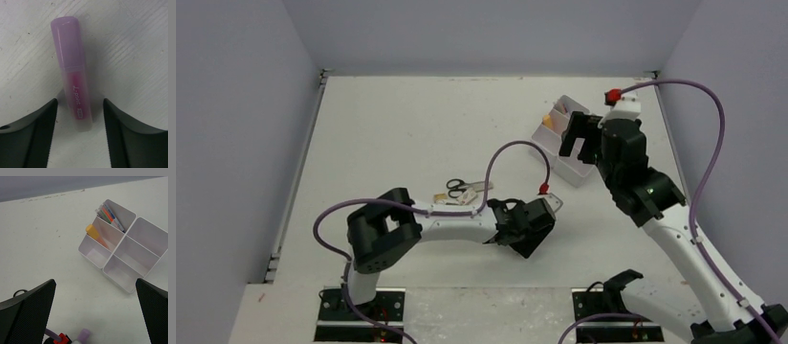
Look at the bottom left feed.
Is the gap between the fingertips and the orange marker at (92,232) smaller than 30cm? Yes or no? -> yes
